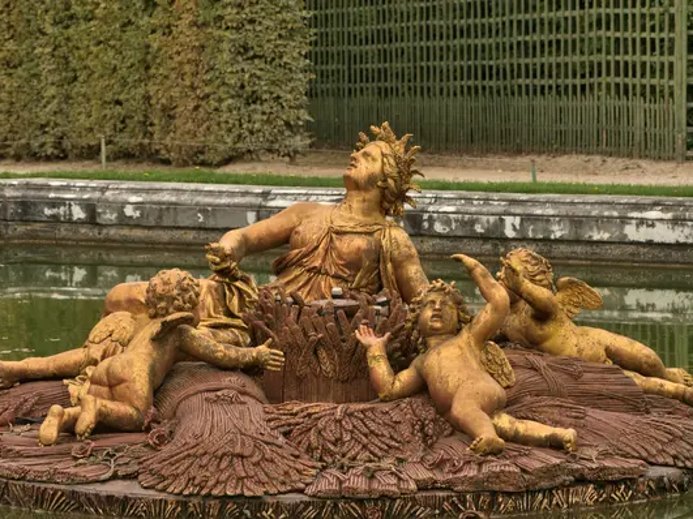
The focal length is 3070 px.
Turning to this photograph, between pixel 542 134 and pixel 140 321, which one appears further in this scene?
pixel 542 134

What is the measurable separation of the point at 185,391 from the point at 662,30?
19104 mm

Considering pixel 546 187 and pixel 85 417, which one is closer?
pixel 85 417

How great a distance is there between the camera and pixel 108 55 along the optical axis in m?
34.0

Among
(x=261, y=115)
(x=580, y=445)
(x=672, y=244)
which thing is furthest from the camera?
(x=261, y=115)

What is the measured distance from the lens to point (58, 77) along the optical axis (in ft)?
115

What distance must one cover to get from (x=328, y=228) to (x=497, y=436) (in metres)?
2.21

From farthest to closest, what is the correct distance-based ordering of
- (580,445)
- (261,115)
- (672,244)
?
(261,115) > (672,244) > (580,445)

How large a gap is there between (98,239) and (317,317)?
1375 centimetres

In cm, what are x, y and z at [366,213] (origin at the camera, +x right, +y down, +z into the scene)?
(9, -22, 1471)

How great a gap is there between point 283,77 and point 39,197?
547 cm

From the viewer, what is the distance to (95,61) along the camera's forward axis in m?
34.3

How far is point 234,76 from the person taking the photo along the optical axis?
106 feet

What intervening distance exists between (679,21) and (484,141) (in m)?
3.89

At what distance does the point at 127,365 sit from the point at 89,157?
72.5 ft

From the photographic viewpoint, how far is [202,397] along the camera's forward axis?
1325 centimetres

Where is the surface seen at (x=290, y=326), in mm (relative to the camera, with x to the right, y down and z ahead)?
(-251, 301, 13727)

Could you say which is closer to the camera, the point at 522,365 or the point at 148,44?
the point at 522,365

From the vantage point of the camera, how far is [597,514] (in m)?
12.6

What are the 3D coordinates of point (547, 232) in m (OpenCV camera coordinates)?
(1.59, -0.21, 24.28)

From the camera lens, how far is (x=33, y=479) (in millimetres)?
12675

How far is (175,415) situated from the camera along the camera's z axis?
13.3 meters

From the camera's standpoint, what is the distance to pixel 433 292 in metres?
13.5
